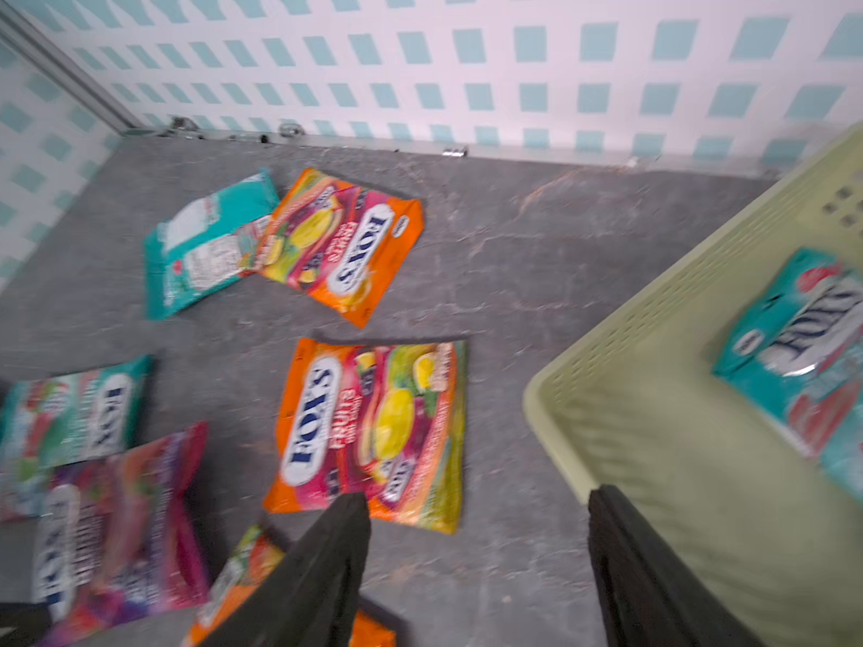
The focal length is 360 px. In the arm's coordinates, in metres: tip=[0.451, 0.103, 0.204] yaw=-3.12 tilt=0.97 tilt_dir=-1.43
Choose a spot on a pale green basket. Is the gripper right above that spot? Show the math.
Pale green basket: pixel (638, 423)
Spot straight below the gripper: (523, 523)
Offset right in the picture ~ 0.086 m
Offset up in the picture ~ 0.060 m
Picture right, in the arm's axes = (cos(yaw), sin(yaw)) = (cos(-3.12), sin(-3.12)) = (-1.000, -0.022)
Picture up, in the arm's axes = (-sin(yaw), cos(yaw)) = (0.022, -1.000)
Move = offset right * picture right + offset up * picture up = 0.086 * (-1.000, -0.022) + 0.060 * (0.022, -1.000) = (-0.085, -0.062) m
Goal = tip + move = (0.451, 0.103) + (-0.085, -0.062) = (0.366, 0.041) m
Length of the move = sqrt((-0.085)**2 + (-0.062)**2) = 0.105 m
Lined up (within 0.02 m)? 0.105 >= 0.02, so no
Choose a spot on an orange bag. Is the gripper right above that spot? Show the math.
Orange bag: pixel (340, 236)
Spot straight below the gripper: (523, 523)
Offset right in the picture ~ -0.174 m
Offset up in the picture ~ 0.241 m
Picture right, in the arm's axes = (cos(yaw), sin(yaw)) = (cos(-3.12), sin(-3.12)) = (-1.000, -0.022)
Picture up, in the arm's axes = (-sin(yaw), cos(yaw)) = (0.022, -1.000)
Move = offset right * picture right + offset up * picture up = -0.174 * (-1.000, -0.022) + 0.241 * (0.022, -1.000) = (0.179, -0.237) m
Goal = tip + move = (0.451, 0.103) + (0.179, -0.237) = (0.630, -0.134) m
Length of the move = sqrt(0.179**2 + (-0.237)**2) = 0.297 m
Lined up (within 0.02 m)? 0.297 >= 0.02, so no
